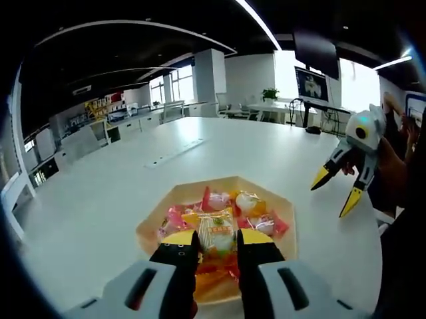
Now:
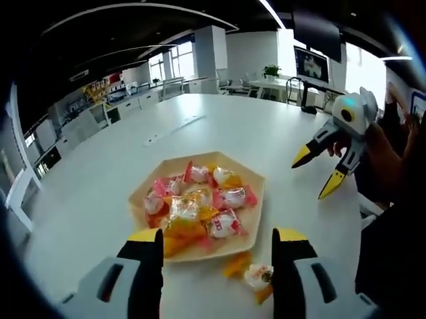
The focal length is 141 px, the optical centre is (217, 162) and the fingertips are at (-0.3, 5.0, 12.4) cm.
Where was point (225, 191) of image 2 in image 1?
[253, 219]
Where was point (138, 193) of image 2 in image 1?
[148, 224]
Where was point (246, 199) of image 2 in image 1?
[275, 226]
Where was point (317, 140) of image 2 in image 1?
[334, 160]
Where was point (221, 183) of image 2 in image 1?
[248, 210]
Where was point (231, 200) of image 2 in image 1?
[260, 228]
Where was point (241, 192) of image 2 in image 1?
[269, 219]
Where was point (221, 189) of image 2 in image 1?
[248, 216]
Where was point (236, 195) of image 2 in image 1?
[264, 222]
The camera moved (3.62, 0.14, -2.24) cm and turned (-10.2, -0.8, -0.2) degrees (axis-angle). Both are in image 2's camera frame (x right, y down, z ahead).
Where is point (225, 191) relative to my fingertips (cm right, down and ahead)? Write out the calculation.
Same point in image 1: (253, 219)
Lens distortion: too large to triangulate
Depth by eye ≈ 20.0 cm
Right of the camera ≈ 1.3 cm
Down from the camera ≈ 4.3 cm
Offset = (right, down, depth) − fingertips = (1.3, 4.3, 20.0) − (-0.3, 5.0, 12.4) = (1.6, -0.7, 7.6) cm
Between the fingers? no
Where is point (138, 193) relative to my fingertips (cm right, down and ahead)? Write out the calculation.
Same point in image 1: (148, 224)
Lens distortion: too large to triangulate
Depth by eye ≈ 20.3 cm
Right of the camera ≈ -13.1 cm
Down from the camera ≈ 5.3 cm
Offset = (right, down, depth) − fingertips = (-13.1, 5.3, 20.3) − (-0.3, 5.0, 12.4) = (-12.8, 0.3, 7.9) cm
Between the fingers? no
